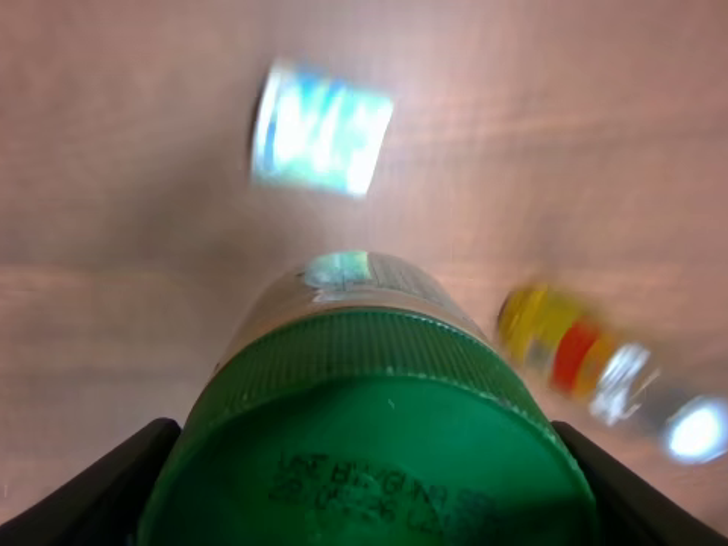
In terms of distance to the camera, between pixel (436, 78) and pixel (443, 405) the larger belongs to pixel (436, 78).
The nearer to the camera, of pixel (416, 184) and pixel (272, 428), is pixel (272, 428).
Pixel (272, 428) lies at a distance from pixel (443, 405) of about 24 mm.
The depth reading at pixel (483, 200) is 361 mm.
